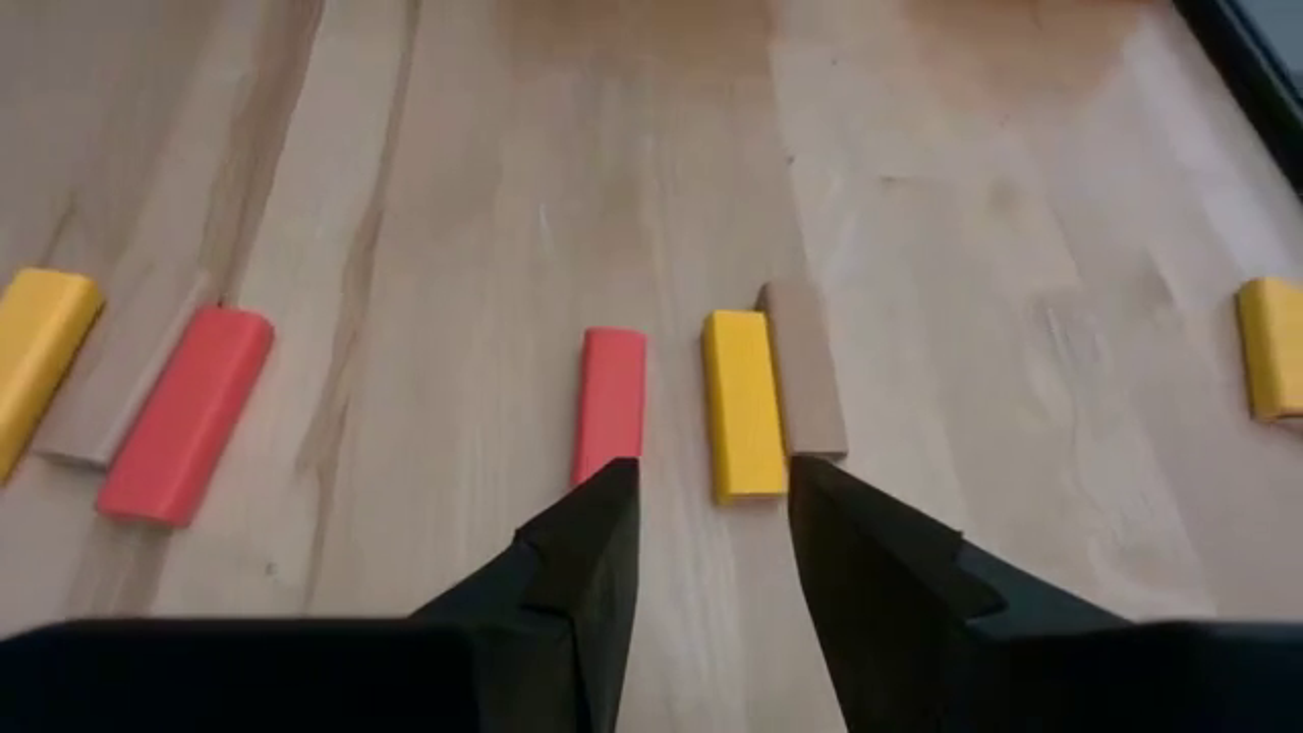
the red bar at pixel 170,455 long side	3 inches
